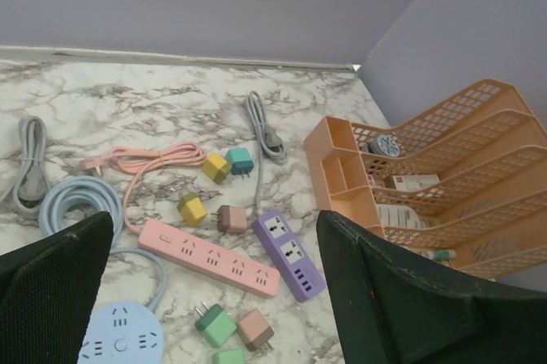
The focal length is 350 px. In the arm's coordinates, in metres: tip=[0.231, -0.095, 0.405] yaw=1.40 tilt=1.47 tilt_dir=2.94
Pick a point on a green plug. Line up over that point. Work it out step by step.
Green plug: at (216, 325)
Where the gripper would land: (118, 343)
Error right in the image: about 0.127 m
Error up in the image: about 0.029 m
Image right, in the arm's axes = (cos(yaw), sin(yaw)) = (cos(1.40), sin(1.40)) = (0.170, 0.985)
Image up, in the arm's axes = (-sin(yaw), cos(yaw)) = (-0.985, 0.170)
Move = error right * image right + error up * image up = 0.127 * (0.170, 0.985) + 0.029 * (-0.985, 0.170) = (-0.007, 0.130) m
New position = tip + move = (0.231, -0.095) + (-0.007, 0.130) = (0.224, 0.035) m
Distance to move = sqrt((-0.007)^2 + 0.130^2) = 0.130 m
Lined up before the move (within 0.02 m)? 0.130 >= 0.02, so no
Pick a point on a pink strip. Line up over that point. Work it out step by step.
Pink strip: at (209, 259)
Where the gripper would land: (118, 343)
Error right in the image: about 0.115 m
Error up in the image: about 0.124 m
Image right, in the arm's axes = (cos(yaw), sin(yaw)) = (cos(1.40), sin(1.40)) = (0.170, 0.985)
Image up, in the arm's axes = (-sin(yaw), cos(yaw)) = (-0.985, 0.170)
Move = error right * image right + error up * image up = 0.115 * (0.170, 0.985) + 0.124 * (-0.985, 0.170) = (-0.103, 0.134) m
New position = tip + move = (0.231, -0.095) + (-0.103, 0.134) = (0.128, 0.039) m
Distance to move = sqrt((-0.103)^2 + 0.134^2) = 0.169 m
Lined up before the move (within 0.02 m)? 0.169 >= 0.02, so no
